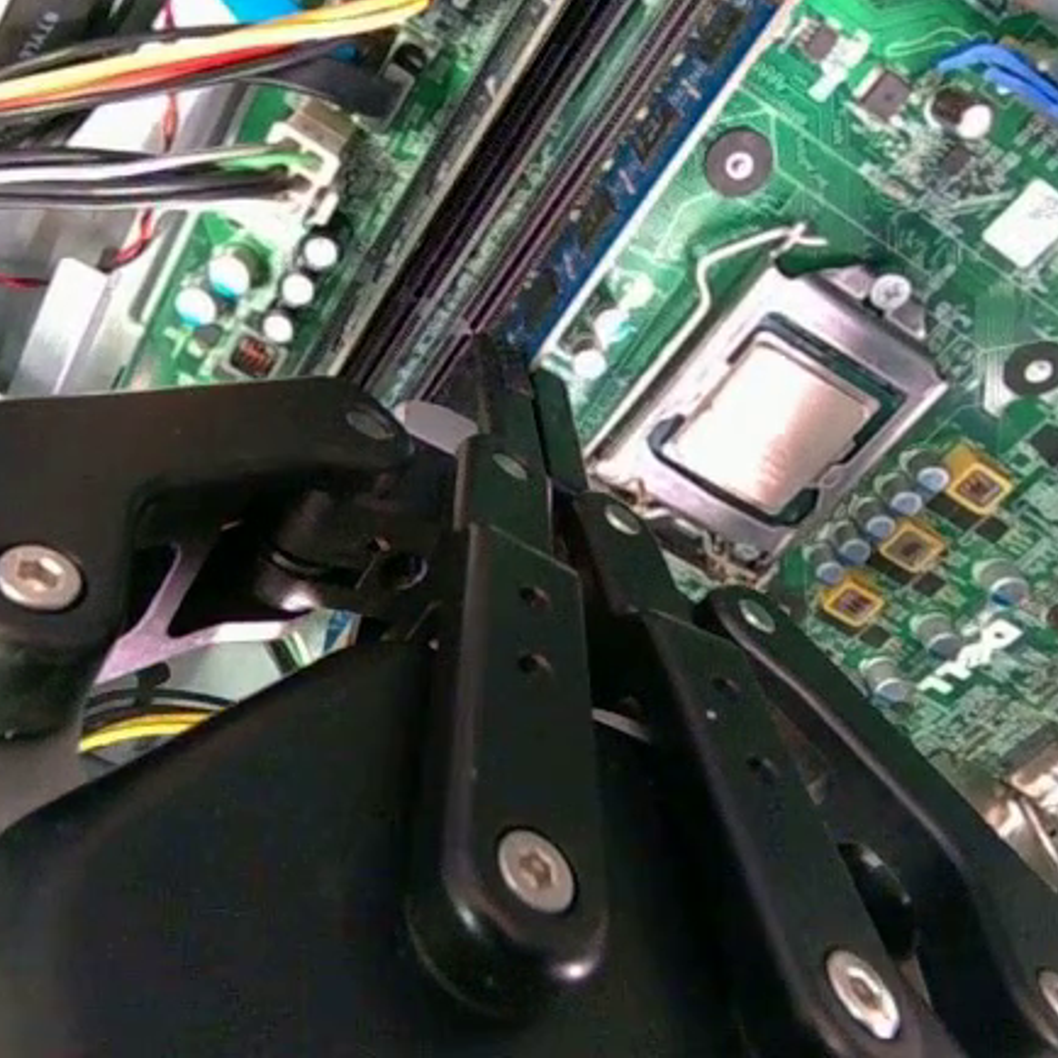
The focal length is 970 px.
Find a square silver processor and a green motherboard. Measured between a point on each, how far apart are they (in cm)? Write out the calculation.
Square silver processor: pixel (783, 418), depth ≈ 19.3 cm
Green motherboard: pixel (898, 325), depth ≈ 18.4 cm
Offset across the image ≈ 2.6 cm
Depth offset = 19.3 - 18.4 = 0.9 cm
Total distance = √(offset across the image² + depth offset²) = √(2.6² + 0.9²) = 2.8 cm
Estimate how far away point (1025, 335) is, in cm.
18.6
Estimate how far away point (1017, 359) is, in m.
0.19
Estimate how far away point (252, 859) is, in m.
0.07
